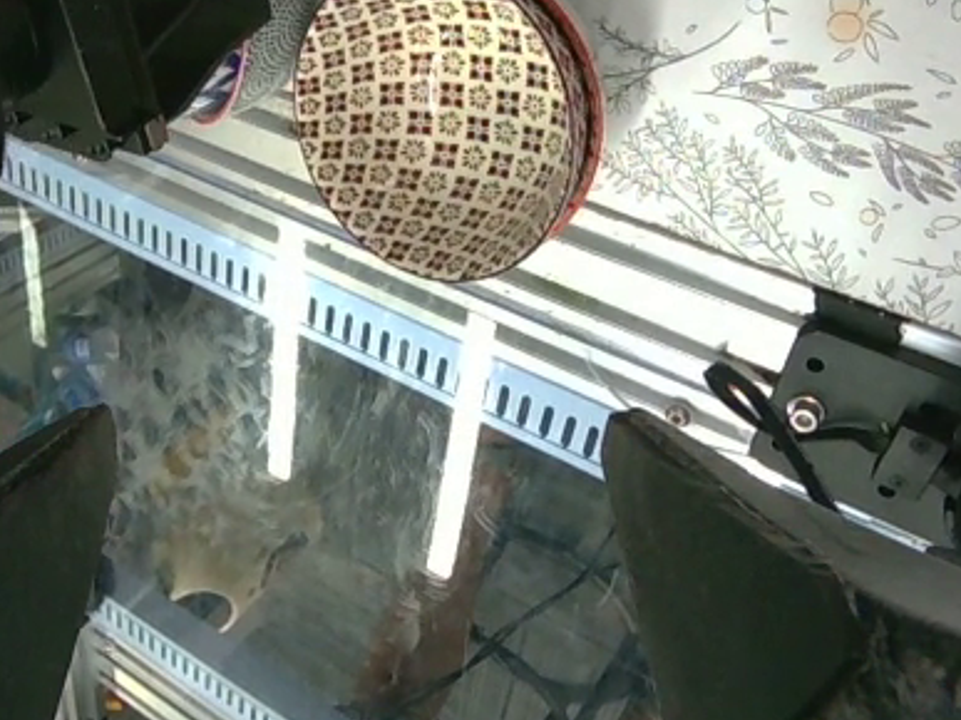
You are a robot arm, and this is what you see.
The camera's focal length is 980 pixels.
| viewer distance to the brown-flowered bowl at <440, 120> | 32.9 centimeters |
| sideways move to the brown-flowered bowl at <440, 120> | 2.8 centimeters to the right |
